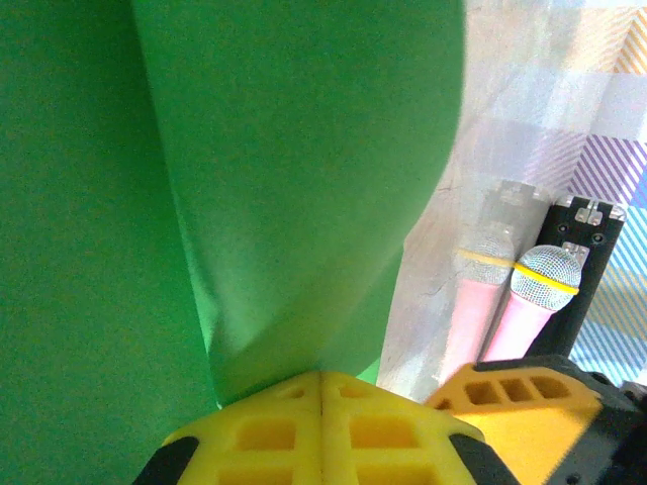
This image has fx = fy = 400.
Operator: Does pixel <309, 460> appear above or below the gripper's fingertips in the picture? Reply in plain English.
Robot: Pixel <309, 460> appears below the gripper's fingertips in the picture.
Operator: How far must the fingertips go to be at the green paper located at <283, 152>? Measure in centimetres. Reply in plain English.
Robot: Distance from the fingertips to the green paper located at <283, 152>: 5.9 centimetres.
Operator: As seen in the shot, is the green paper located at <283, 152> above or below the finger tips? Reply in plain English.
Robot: In the shot, the green paper located at <283, 152> is above the finger tips.
